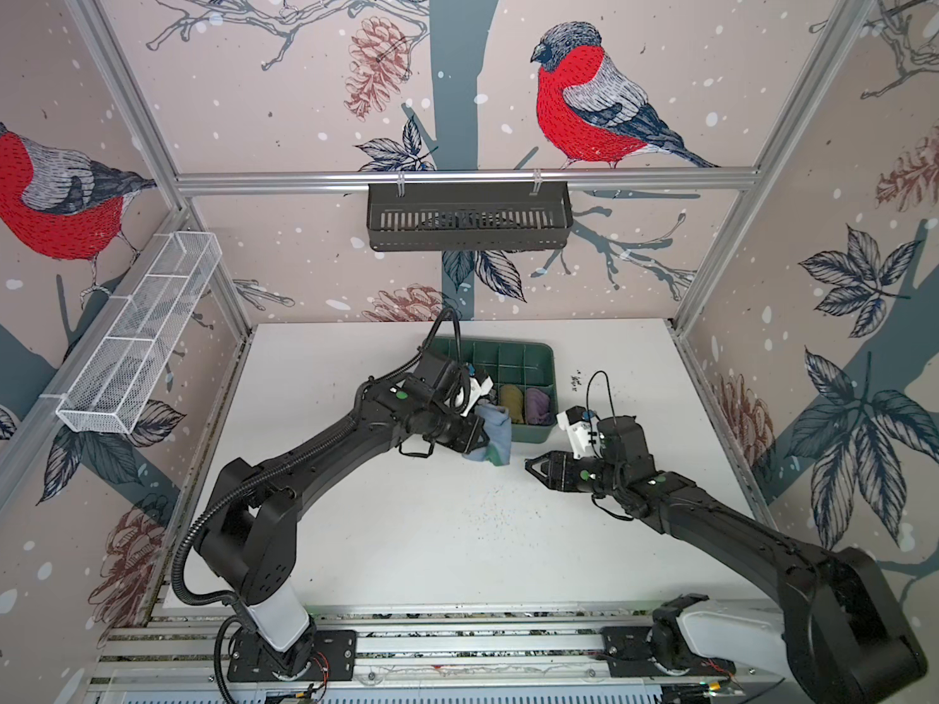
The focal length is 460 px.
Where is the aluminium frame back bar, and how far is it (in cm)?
(747, 183), 93.6 cm
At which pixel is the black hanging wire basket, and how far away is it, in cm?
(426, 216), 107.5 cm
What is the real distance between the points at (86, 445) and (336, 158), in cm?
68.4
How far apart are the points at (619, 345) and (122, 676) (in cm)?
120.8
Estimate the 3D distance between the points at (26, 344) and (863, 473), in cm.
125.7
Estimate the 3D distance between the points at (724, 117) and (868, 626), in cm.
85.2
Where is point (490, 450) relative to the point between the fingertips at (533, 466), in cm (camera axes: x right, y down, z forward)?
-8.7, -4.0, -5.4
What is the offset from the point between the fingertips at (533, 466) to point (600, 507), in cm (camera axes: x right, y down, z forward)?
8.8, 4.4, -10.9
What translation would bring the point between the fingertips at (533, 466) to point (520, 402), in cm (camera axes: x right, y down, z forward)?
-0.2, -10.9, 13.2
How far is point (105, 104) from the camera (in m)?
0.792
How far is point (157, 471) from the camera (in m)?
0.907
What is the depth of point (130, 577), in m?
0.824
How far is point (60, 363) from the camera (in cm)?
67.8
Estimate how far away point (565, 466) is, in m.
0.758
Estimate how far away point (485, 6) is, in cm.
75.7
